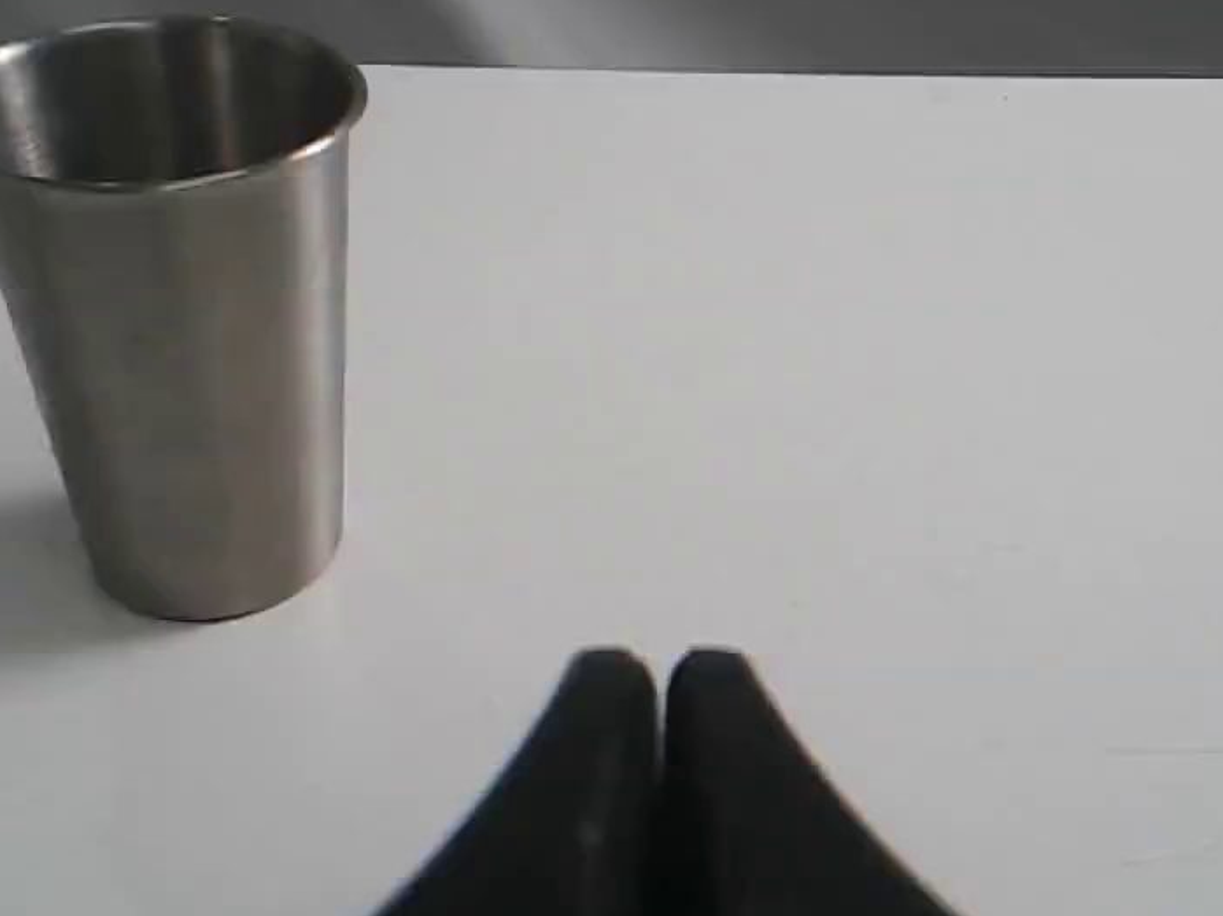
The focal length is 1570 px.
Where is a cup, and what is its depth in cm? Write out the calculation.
Location: (141, 135)
Edge pixels: (113, 23), (321, 570)
Apparent size = sqrt((321 - 113)**2 + (570 - 23)**2) = 585 px
Actual size ~ 13.7 cm
Depth = focal length * actual size / apparent size = 1570 * 13.7 / 585 = 36.8 cm
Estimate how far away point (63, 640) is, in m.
0.37
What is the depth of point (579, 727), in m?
0.10
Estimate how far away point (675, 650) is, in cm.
38.2
